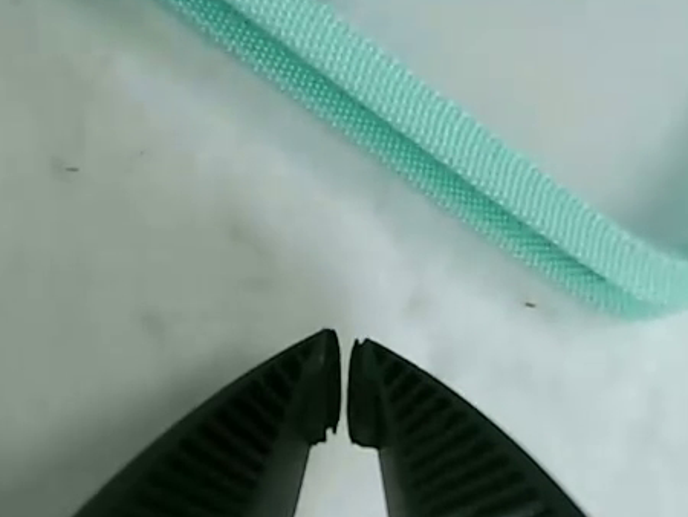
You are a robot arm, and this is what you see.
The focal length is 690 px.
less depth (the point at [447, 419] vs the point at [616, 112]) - the point at [447, 419]
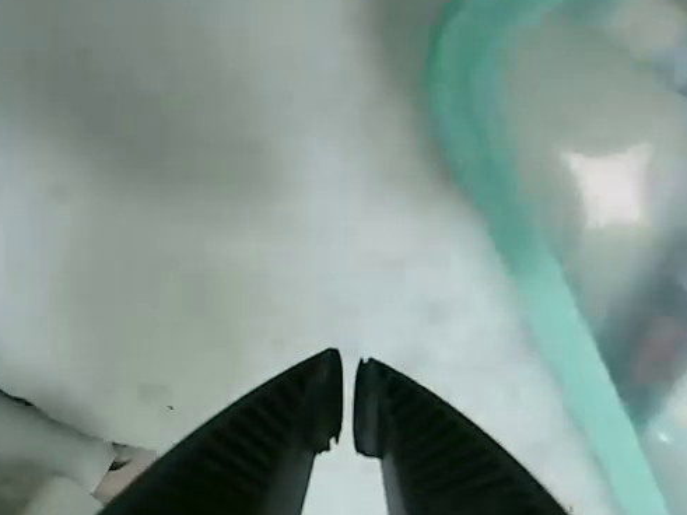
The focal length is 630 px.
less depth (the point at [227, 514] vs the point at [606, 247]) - the point at [227, 514]
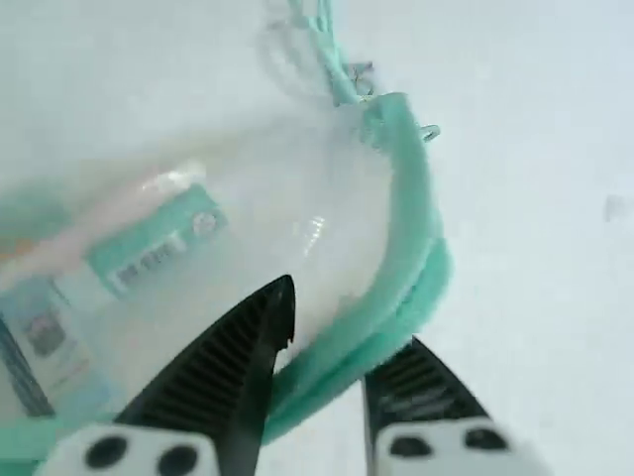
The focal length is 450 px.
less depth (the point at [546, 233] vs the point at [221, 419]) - the point at [221, 419]
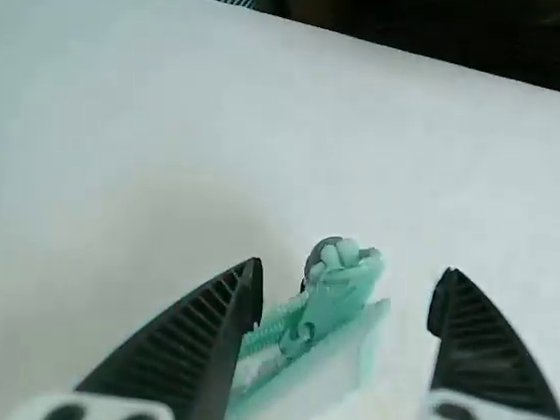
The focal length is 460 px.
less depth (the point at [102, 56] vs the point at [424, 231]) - the point at [424, 231]
